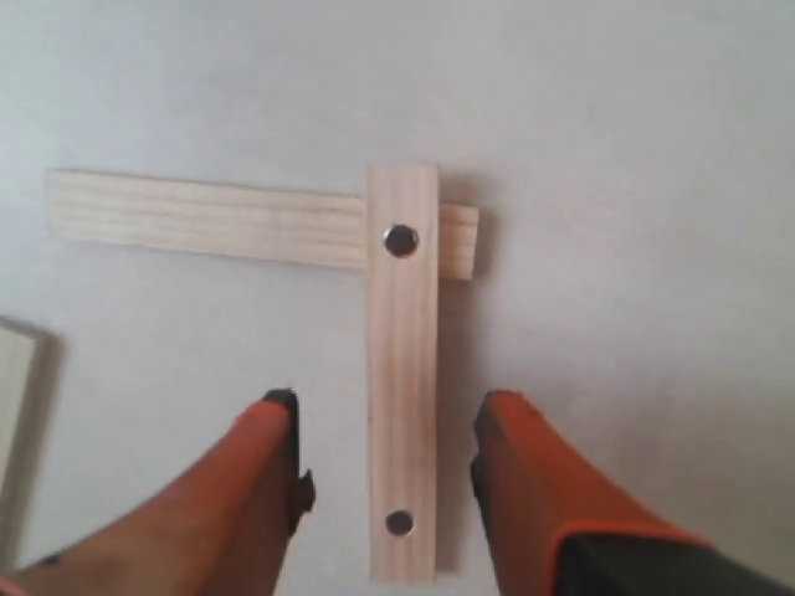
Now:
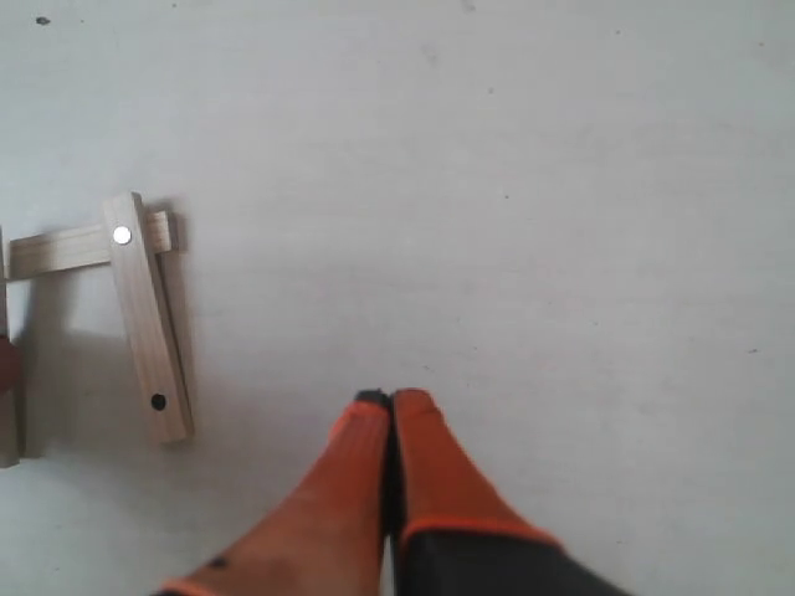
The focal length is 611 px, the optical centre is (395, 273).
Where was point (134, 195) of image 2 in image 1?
[438, 173]
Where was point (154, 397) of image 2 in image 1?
[394, 516]
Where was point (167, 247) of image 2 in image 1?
[465, 274]
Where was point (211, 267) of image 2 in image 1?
[525, 320]
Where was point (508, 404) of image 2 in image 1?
out of view
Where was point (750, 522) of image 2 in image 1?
out of view
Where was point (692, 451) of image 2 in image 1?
out of view
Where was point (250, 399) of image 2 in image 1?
hidden
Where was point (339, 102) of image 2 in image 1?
out of view
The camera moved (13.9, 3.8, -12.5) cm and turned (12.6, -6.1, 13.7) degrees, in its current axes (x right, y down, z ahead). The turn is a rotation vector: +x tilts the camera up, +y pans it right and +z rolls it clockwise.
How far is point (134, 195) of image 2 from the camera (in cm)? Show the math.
Same point in image 1: (438, 173)
Lens distortion: small
Corrected for the turn = (438, 173) rotated by (-12.6, 6.1, -13.7) degrees = (494, 292)
Shift in x = 494 - 134 = 360 px
Pixels from centre = 494 - 395 = 99 px
Depth = (focal length * move right - pixels from centre * move ahead) / shift = (611 * 13.9 - 99 * (-12.5)) / 360 = (8492.9 - (-1237.5)) / 360 = 9730.4 / 360 = 27.0 cm
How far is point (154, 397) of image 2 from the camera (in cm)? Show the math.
Same point in image 1: (394, 516)
Lens distortion: small
Corrected for the turn = (394, 516) rotated by (-12.6, 6.1, -13.7) degrees = (546, 676)
Shift in x = 546 - 154 = 392 px
Pixels from centre = 546 - 395 = 151 px
Depth = (focal length * move right - pixels from centre * move ahead) / shift = (611 * 13.9 - 151 * (-12.5)) / 392 = (8492.9 - (-1887.5)) / 392 = 10380.4 / 392 = 26.5 cm
